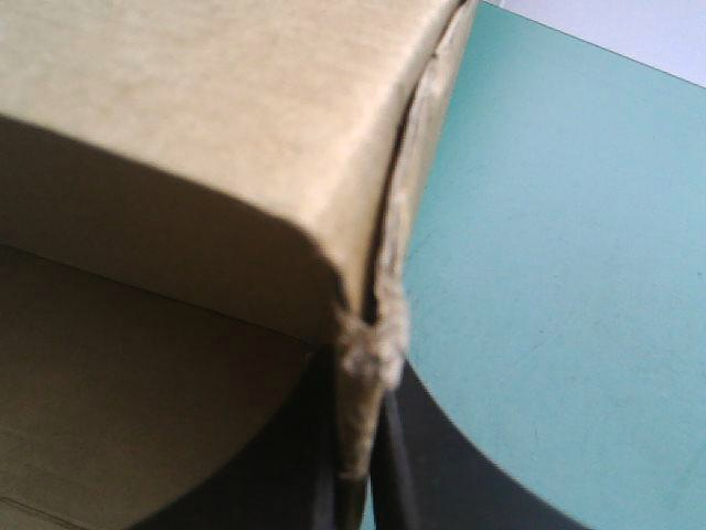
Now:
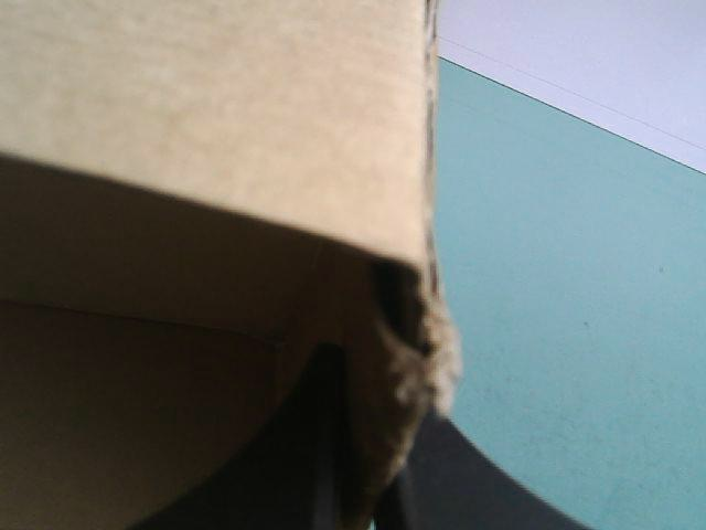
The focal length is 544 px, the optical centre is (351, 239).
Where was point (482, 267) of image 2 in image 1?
[600, 219]
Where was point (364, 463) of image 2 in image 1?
on the gripper
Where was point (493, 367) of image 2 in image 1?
[609, 305]
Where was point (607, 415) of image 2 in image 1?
out of view
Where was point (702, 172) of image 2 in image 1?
out of view
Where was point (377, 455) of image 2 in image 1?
on the gripper
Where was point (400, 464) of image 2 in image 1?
on the gripper
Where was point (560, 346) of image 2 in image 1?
[678, 293]
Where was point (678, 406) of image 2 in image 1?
out of view
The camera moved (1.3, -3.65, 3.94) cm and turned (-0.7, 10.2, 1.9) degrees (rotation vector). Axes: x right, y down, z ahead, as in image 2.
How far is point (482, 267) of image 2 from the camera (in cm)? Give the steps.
In image 1: (600, 219)
Lens distortion: small
With the camera's turn undone = (600, 219) rotated by (0.7, -10.2, -1.9) degrees = (490, 208)
Parallax in y = 208 - 267 = -59 px
Pixels from centre = 208 - 239 = -31 px
Depth = (focal length × move down - pixels from centre × move ahead) / parallax = (544 × (-3.65) - (-31) × 3.94) / (-59) = (-1985.6 - (-122.14)) / (-59) = -1863.46 / (-59) = 31.6 cm
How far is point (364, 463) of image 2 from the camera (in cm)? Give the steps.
In image 1: it moves with the camera, so can't triangulate
Depth ≈ 8.8 cm
